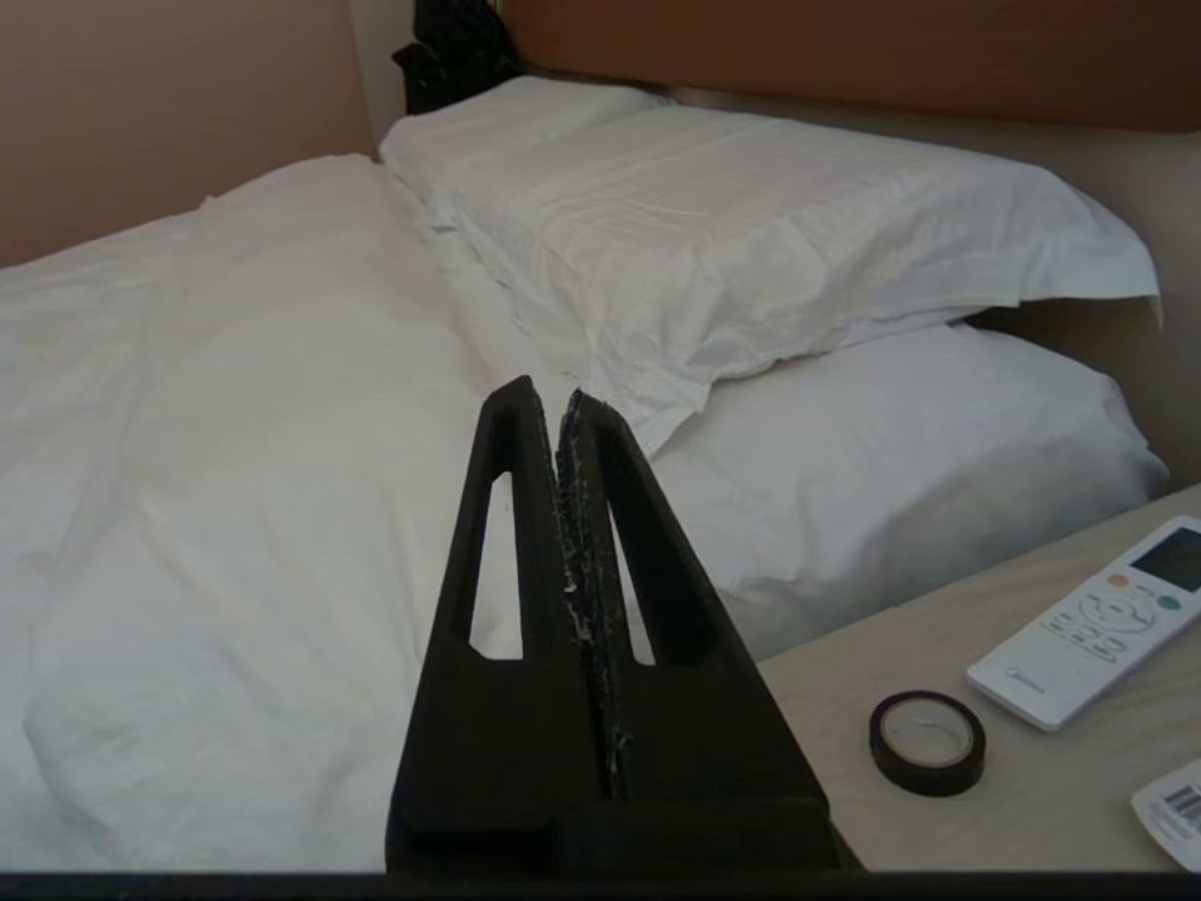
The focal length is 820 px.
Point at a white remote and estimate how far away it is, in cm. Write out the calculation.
Position in the image: (1120, 621)
Edges: (1092, 576), (1151, 655)
Apparent size = sqrt((1151 - 1092)^2 + (655 - 576)^2) = 99 px
Physical size ≈ 5.4 cm
Distance = focal length * physical size / apparent size = 820 * 5.4 / 99 = 44.7 cm
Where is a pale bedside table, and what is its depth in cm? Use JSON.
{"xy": [1028, 789], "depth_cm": 40.2}
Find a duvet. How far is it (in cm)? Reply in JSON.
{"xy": [131, 437], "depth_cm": 70.8}
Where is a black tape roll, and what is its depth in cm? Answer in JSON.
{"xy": [927, 741], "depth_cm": 42.6}
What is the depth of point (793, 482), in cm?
55.6
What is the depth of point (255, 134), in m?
2.524
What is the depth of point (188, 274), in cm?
117.2
